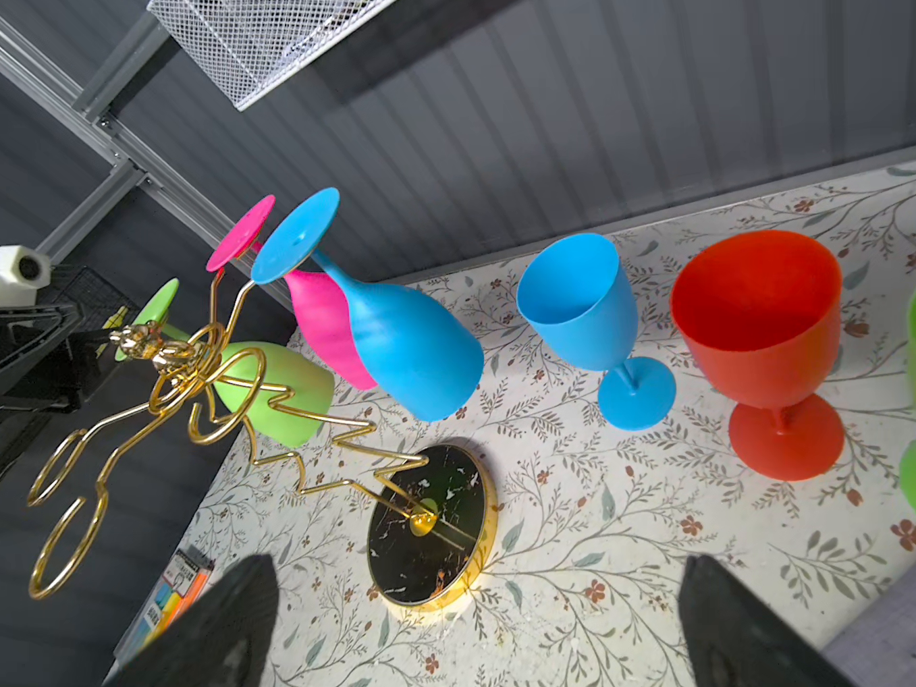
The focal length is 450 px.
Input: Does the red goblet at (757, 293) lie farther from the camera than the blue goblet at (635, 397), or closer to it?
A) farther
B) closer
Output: B
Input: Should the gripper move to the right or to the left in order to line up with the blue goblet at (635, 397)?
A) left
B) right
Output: B
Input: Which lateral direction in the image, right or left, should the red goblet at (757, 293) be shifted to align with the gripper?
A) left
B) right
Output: A
